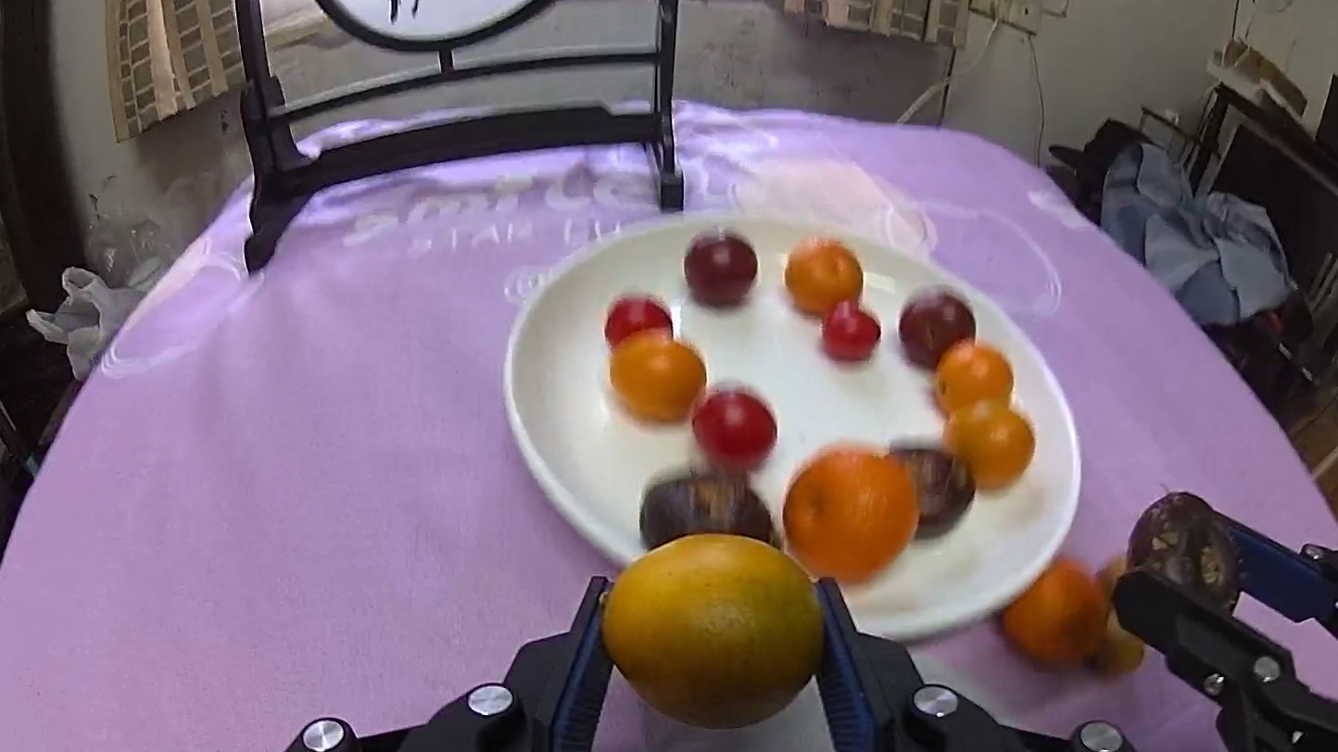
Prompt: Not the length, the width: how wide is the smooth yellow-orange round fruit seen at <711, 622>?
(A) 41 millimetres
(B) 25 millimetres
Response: A

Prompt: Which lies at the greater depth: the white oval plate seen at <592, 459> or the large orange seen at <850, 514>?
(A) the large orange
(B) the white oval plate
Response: B

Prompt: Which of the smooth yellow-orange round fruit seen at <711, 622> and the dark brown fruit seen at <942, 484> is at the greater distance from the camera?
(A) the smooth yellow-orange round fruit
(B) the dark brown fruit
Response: B

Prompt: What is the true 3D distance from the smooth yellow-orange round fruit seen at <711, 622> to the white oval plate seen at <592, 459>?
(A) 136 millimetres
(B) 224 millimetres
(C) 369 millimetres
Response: A

